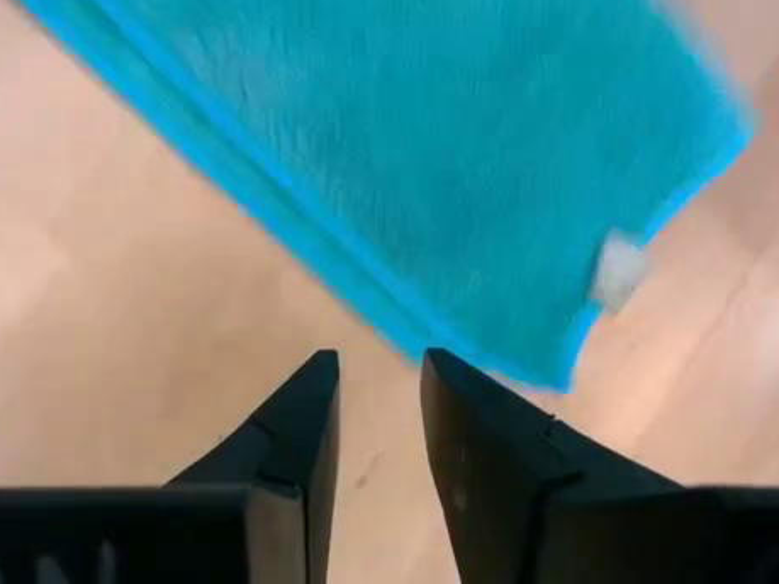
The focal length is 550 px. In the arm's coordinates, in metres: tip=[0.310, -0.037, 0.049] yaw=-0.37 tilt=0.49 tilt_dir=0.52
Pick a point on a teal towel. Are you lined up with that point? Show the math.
Teal towel: pixel (448, 123)
Spot straight below the gripper: (298, 354)
Gap right in the picture ≈ 0.048 m
Gap up in the picture ≈ 0.072 m
Picture right, in the arm's axes = (cos(yaw), sin(yaw)) = (cos(-0.37), sin(-0.37)) = (0.932, -0.362)
Picture up, in the arm's axes = (-sin(yaw), cos(yaw)) = (0.362, 0.932)
Move = gap right × picture right + gap up × picture up = 0.048 × (0.932, -0.362) + 0.072 × (0.362, 0.932) = (0.071, 0.050) m
Target = tip + move = (0.310, -0.037) + (0.071, 0.050) = (0.381, 0.013) m
Length of the move = √(0.071² + 0.050²) = 0.087 m
Lined up (within 0.02 m)? 0.087 ≥ 0.02, so no
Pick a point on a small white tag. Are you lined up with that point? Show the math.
Small white tag: pixel (622, 260)
Spot straight below the gripper: (298, 354)
Gap right in the picture ≈ 0.118 m
Gap up in the picture ≈ 0.030 m
Picture right, in the arm's axes = (cos(yaw), sin(yaw)) = (cos(-0.37), sin(-0.37)) = (0.932, -0.362)
Picture up, in the arm's axes = (-sin(yaw), cos(yaw)) = (0.362, 0.932)
Move = gap right × picture right + gap up × picture up = 0.118 × (0.932, -0.362) + 0.030 × (0.362, 0.932) = (0.121, -0.015) m
Target = tip + move = (0.310, -0.037) + (0.121, -0.015) = (0.431, -0.052) m
Length of the move = √(0.121² + (-0.015)²) = 0.122 m
Lined up (within 0.02 m)? 0.122 ≥ 0.02, so no
